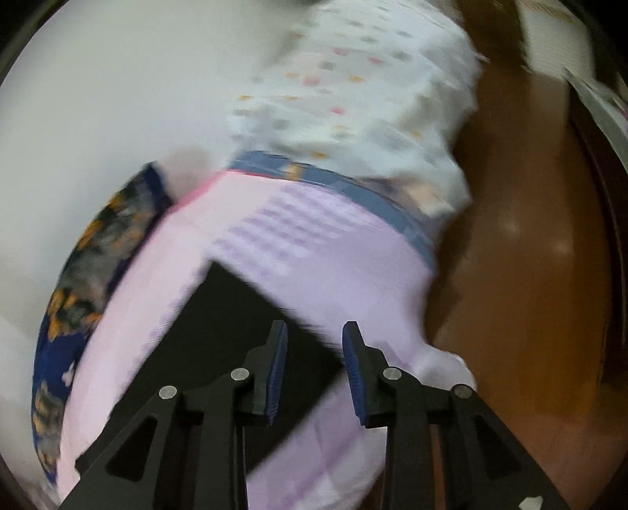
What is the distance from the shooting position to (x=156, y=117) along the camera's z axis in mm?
430

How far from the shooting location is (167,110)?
1.451ft

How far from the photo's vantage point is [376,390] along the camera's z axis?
0.074 meters

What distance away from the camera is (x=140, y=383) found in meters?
0.222

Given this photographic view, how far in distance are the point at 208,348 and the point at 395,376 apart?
0.191 m

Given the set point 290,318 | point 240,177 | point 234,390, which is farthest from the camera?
point 240,177

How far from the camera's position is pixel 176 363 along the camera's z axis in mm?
216

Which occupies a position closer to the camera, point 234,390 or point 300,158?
point 234,390

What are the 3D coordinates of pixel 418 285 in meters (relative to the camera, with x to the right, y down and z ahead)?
(0.100, 0.018, 0.212)

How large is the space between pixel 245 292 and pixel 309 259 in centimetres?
6.9

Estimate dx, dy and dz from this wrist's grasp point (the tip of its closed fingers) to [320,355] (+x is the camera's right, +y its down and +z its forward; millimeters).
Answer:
(4, 27, 34)

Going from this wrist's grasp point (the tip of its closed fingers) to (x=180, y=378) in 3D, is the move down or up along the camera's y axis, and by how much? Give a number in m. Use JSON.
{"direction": "down", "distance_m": 0.079}

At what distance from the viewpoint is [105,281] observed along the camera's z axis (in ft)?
1.207

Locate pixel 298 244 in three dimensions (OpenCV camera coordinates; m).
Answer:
(-0.015, -0.022, 0.248)

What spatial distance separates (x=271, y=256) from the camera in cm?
24.5

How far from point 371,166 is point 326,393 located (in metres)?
0.329

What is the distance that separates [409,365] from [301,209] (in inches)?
9.26

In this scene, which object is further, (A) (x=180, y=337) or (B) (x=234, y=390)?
(A) (x=180, y=337)

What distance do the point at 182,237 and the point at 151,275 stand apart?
0.285 feet

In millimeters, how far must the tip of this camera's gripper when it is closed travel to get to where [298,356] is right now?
50

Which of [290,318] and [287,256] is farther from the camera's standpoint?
[287,256]

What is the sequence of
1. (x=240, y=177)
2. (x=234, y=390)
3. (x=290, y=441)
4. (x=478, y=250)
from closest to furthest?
1. (x=234, y=390)
2. (x=290, y=441)
3. (x=240, y=177)
4. (x=478, y=250)

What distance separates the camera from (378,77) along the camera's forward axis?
40.1cm

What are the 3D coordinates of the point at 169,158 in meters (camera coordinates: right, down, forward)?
(-0.371, -0.279, 0.504)

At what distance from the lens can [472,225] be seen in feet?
2.257

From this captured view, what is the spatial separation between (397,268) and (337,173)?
0.233 metres

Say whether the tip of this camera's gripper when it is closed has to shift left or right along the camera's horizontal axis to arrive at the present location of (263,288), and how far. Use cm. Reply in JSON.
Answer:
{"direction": "left", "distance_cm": 4.7}
